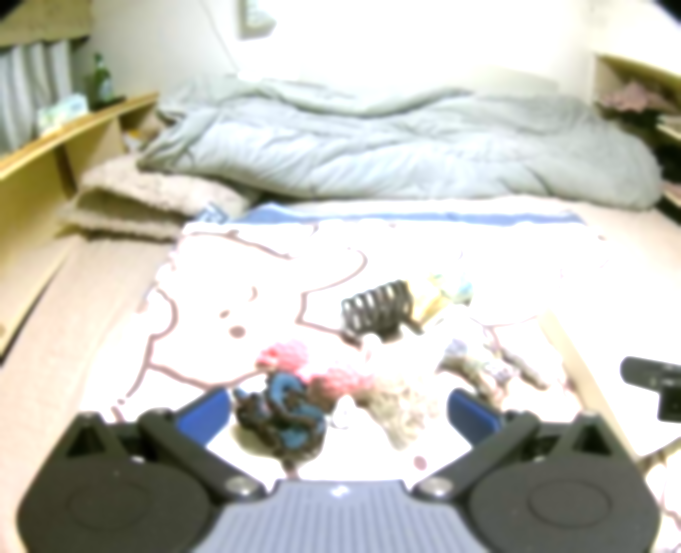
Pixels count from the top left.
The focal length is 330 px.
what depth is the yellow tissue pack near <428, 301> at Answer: 429 mm
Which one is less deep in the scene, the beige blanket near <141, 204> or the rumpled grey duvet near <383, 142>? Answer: the beige blanket
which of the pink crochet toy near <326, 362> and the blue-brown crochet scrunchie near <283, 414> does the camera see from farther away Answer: the pink crochet toy
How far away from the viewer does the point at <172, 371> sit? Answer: 371 mm
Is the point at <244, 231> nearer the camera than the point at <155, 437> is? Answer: no
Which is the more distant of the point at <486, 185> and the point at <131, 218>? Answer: the point at <486, 185>
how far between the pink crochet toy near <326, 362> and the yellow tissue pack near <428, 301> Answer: 174 mm
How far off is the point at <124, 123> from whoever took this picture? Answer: 1019 mm
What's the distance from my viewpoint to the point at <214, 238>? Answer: 586 mm
